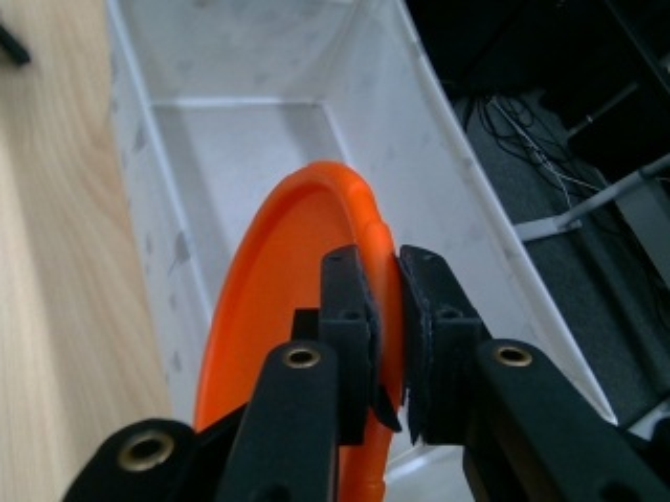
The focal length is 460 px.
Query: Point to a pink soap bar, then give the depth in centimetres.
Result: can't see any pink soap bar
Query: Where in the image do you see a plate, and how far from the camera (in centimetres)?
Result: 266,304, 21.8 cm
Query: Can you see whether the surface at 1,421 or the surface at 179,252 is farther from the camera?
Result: surface at 1,421
